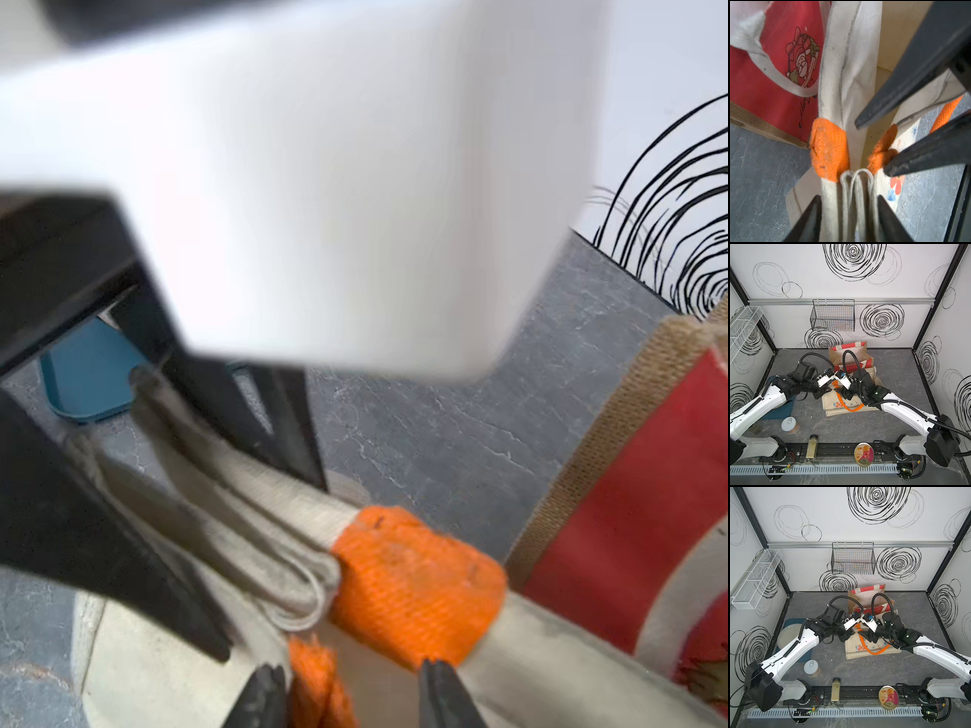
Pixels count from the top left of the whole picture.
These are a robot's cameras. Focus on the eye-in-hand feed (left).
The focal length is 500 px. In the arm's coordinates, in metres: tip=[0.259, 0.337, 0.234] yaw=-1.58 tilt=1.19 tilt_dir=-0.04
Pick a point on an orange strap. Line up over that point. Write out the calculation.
Orange strap: at (317, 720)
Spot straight below the gripper: (357, 685)
Error right in the image ≈ -0.007 m
Error up in the image ≈ -0.006 m
Image right, in the arm's axes = (cos(yaw), sin(yaw)) = (cos(-1.58), sin(-1.58)) = (-0.009, -1.000)
Image up, in the arm's axes = (-sin(yaw), cos(yaw)) = (1.000, -0.009)
Move = error right · image right + error up · image up = -0.007 · (-0.009, -1.000) + (-0.006) · (1.000, -0.009) = (-0.006, 0.007) m
Goal = tip + move = (0.259, 0.337) + (-0.006, 0.007) = (0.253, 0.344) m
Distance to move = √((-0.006)² + 0.007²) = 0.009 m
Already lined up (within 0.02 m)? 0.009 < 0.02, so yes
